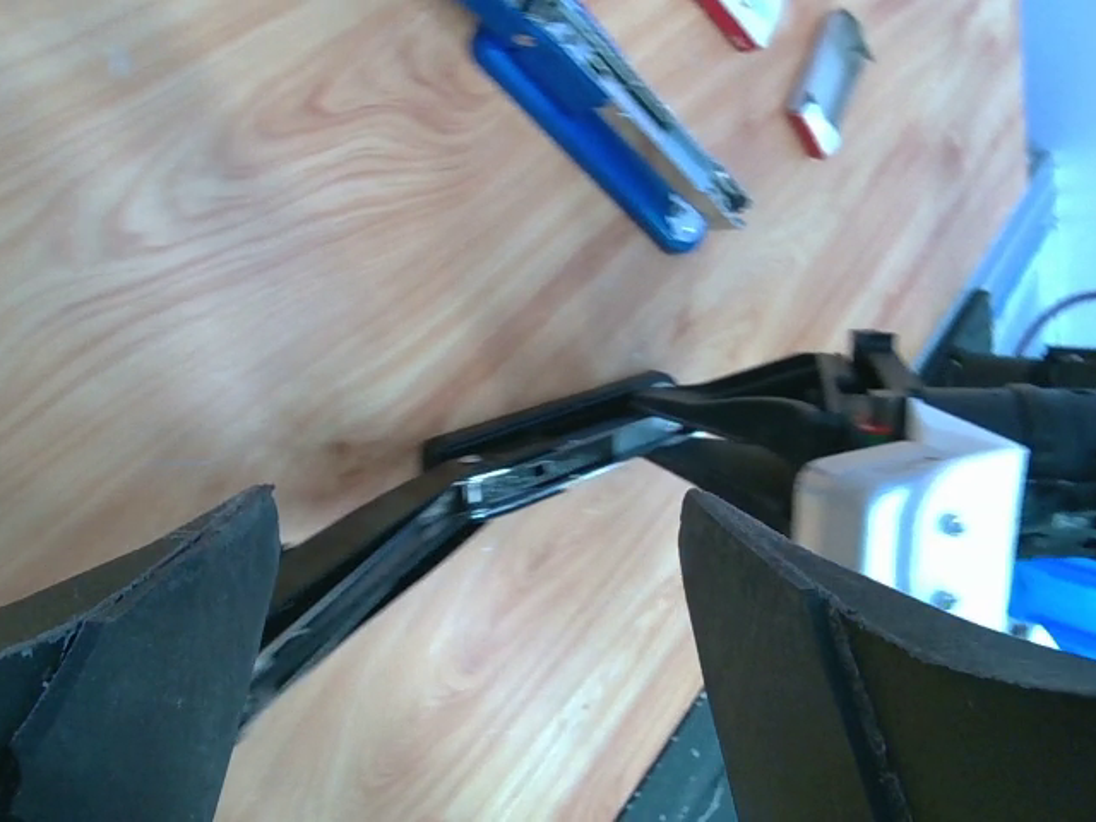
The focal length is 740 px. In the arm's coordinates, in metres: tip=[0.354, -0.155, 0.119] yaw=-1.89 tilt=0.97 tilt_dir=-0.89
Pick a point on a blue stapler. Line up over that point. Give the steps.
Blue stapler: pixel (543, 50)
Where the gripper would land: (262, 436)
Gap right in the picture ~ 0.093 m
Gap up in the picture ~ 0.132 m
Picture right, in the arm's axes = (cos(yaw), sin(yaw)) = (cos(-1.89), sin(-1.89)) = (-0.314, -0.949)
Picture up, in the arm's axes = (-sin(yaw), cos(yaw)) = (0.949, -0.314)
Move = gap right * picture right + gap up * picture up = 0.093 * (-0.314, -0.949) + 0.132 * (0.949, -0.314) = (0.096, -0.130) m
Target = tip + move = (0.354, -0.155) + (0.096, -0.130) = (0.450, -0.285) m
Length of the move = sqrt(0.096**2 + (-0.130)**2) = 0.162 m
Already lined up (within 0.02 m)? 0.162 >= 0.02, so no
